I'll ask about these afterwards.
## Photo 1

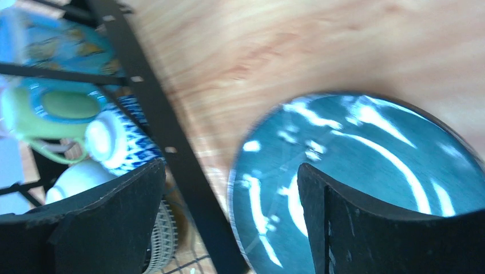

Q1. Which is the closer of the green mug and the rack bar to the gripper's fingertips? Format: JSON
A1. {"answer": "rack bar"}

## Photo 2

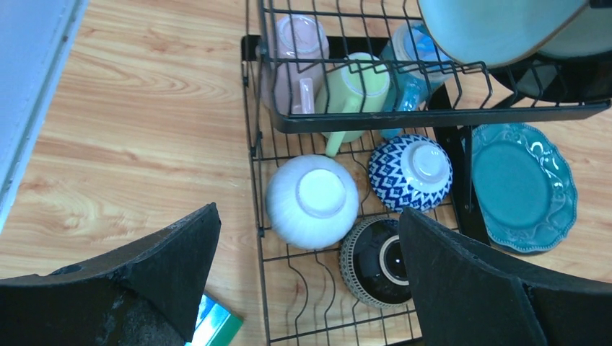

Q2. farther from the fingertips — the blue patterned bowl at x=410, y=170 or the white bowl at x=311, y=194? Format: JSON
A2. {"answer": "blue patterned bowl"}

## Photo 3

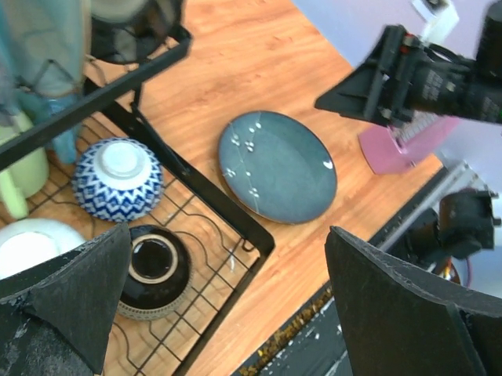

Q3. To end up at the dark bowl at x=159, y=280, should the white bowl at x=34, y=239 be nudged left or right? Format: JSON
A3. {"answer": "right"}

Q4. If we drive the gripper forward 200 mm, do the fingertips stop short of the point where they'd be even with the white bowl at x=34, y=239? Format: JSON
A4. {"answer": false}

